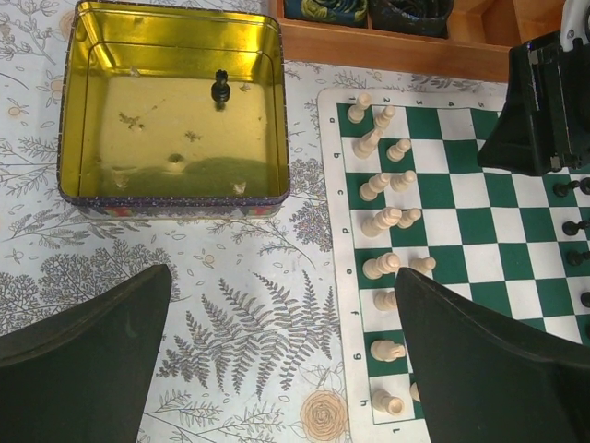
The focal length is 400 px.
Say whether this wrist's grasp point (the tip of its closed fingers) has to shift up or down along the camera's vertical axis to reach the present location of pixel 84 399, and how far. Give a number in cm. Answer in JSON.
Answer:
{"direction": "down", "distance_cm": 1.8}

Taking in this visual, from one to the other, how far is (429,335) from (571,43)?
26.9 centimetres

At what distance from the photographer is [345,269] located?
0.354 metres

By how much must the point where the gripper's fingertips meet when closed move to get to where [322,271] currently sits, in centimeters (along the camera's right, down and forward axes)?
(2.8, 2.4, 20.2)

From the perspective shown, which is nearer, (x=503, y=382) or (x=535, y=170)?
(x=503, y=382)

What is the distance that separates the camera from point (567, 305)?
389mm

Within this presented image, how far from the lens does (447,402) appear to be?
0.102 meters

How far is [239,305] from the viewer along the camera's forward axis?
0.330 m

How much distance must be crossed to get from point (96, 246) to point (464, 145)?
36.6 cm

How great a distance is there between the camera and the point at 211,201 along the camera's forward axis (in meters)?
0.297

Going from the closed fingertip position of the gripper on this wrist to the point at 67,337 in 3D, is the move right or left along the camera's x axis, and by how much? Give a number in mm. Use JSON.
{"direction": "left", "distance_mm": 43}

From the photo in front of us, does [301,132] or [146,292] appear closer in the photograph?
[146,292]

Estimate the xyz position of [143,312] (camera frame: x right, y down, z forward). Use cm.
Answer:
(-4.6, 2.8, 11.9)

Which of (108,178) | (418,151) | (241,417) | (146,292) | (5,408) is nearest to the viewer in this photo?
(5,408)

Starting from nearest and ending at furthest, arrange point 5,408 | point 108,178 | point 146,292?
point 5,408, point 146,292, point 108,178

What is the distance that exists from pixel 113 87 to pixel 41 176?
0.100 meters

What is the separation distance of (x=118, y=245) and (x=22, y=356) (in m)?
0.274

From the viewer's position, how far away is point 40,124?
336 mm

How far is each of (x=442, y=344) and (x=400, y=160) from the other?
0.312 meters

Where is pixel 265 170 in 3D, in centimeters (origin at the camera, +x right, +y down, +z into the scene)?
(-2.6, -4.7, 36.2)

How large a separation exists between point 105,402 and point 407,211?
0.307 m

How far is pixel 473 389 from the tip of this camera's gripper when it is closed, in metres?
0.077

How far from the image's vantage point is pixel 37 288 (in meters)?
0.303

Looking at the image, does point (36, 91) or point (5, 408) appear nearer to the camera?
point (5, 408)

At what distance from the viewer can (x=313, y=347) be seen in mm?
332

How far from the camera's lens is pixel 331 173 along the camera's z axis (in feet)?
1.233

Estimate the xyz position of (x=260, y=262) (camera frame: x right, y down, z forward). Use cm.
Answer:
(-3.0, 3.5, 34.2)
